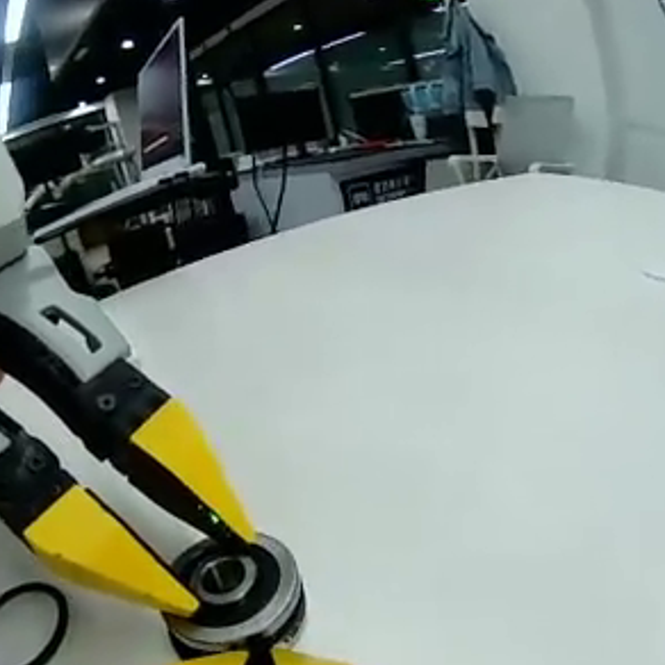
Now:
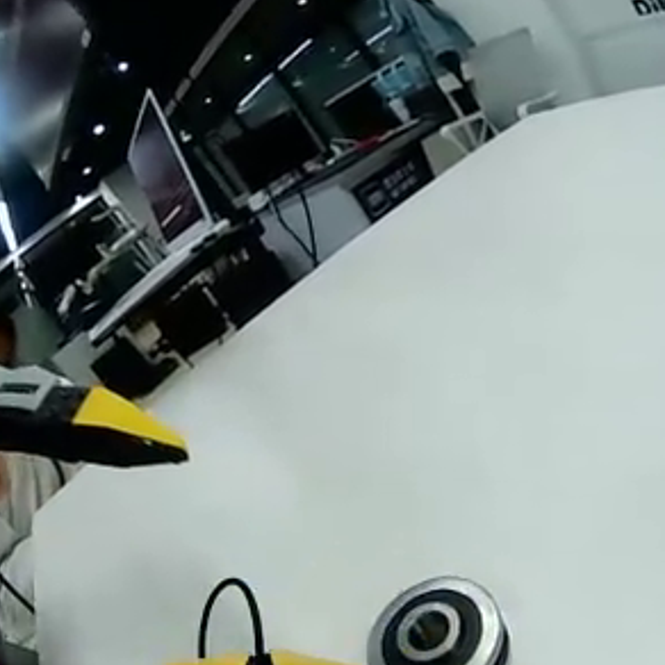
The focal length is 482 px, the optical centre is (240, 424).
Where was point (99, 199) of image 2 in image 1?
[101, 111]
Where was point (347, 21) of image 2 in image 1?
[406, 29]
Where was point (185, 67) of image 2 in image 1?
[232, 16]
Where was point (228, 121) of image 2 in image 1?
[250, 79]
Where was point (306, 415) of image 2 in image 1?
[209, 370]
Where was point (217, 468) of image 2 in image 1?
hidden
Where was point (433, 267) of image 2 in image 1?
[383, 274]
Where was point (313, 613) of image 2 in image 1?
hidden
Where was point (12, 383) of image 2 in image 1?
moved
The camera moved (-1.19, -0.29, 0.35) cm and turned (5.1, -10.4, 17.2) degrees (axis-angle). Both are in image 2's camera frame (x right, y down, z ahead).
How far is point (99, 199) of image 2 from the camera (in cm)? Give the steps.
Match in image 1: (101, 111)
Lens distortion: too large to triangulate
Estimated depth ≈ 408.8 cm
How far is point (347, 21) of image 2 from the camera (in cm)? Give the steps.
Match in image 1: (406, 29)
Lens distortion: too large to triangulate
Estimated depth ≈ 248.0 cm
